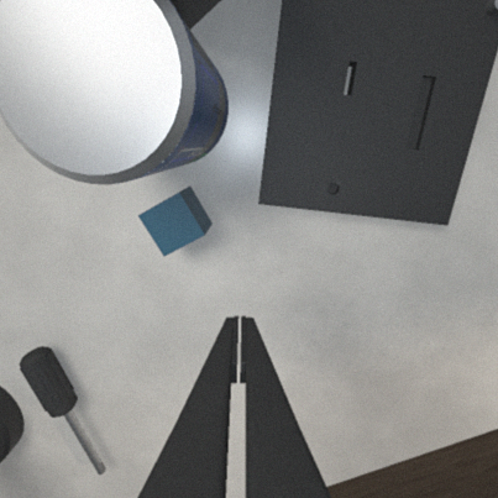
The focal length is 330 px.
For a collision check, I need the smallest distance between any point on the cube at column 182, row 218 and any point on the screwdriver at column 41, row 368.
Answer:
0.138 metres
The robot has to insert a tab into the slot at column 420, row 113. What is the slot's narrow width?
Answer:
0.008 metres
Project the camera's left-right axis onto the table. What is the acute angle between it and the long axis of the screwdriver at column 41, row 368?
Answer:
71°
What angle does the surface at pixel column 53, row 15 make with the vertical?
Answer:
90°
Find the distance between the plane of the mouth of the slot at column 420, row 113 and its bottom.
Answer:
0.005 metres
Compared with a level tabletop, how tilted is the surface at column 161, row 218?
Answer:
0°
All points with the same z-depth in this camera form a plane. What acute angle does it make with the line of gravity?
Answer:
71°
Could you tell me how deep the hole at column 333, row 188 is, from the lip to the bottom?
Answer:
0.006 metres
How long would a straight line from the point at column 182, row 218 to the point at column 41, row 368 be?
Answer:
0.171 metres
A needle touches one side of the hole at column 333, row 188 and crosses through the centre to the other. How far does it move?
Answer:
0.008 metres
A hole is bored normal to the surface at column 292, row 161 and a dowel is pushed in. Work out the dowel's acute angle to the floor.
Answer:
90°
